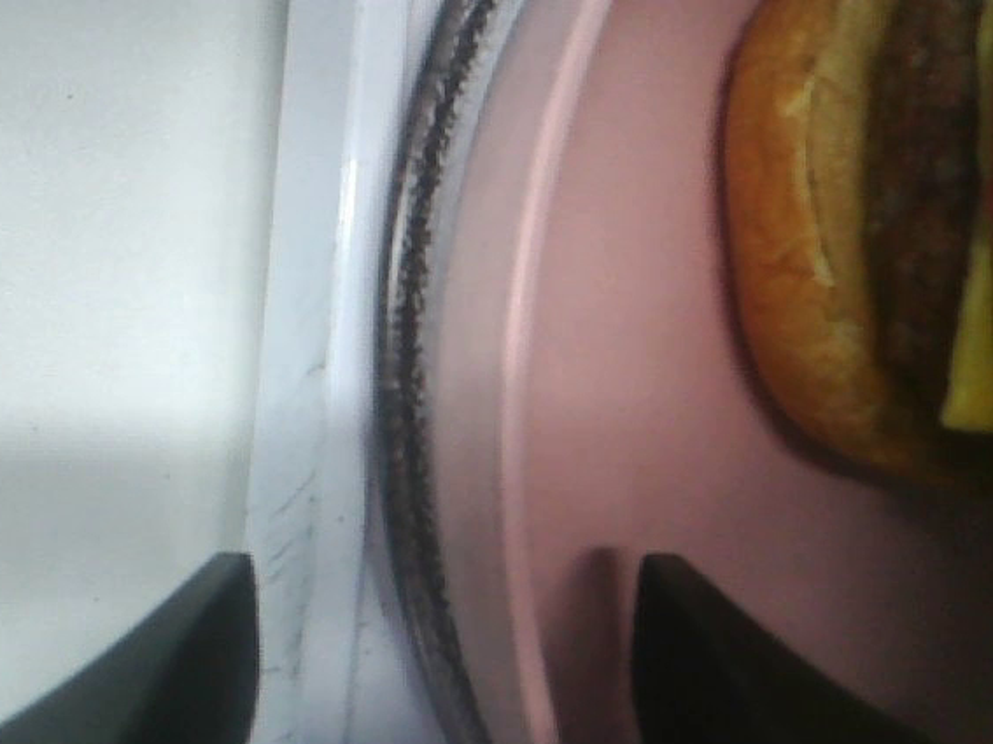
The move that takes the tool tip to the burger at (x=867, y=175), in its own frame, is 67 mm right, 53 mm up and 41 mm forward.
